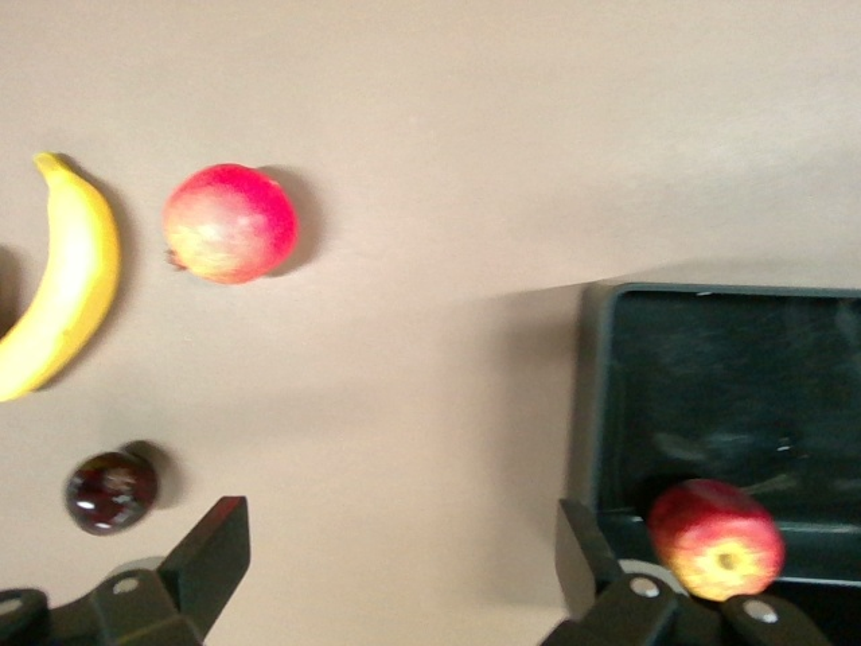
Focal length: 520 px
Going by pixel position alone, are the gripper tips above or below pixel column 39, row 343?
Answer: below
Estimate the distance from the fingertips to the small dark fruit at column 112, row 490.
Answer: around 30.7 centimetres
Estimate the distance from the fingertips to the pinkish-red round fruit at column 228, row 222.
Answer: around 21.8 centimetres
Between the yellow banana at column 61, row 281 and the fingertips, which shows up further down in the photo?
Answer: the fingertips
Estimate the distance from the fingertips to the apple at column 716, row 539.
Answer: around 25.2 centimetres
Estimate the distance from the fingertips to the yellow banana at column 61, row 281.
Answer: around 32.7 centimetres
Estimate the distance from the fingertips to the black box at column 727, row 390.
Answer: around 29.9 centimetres
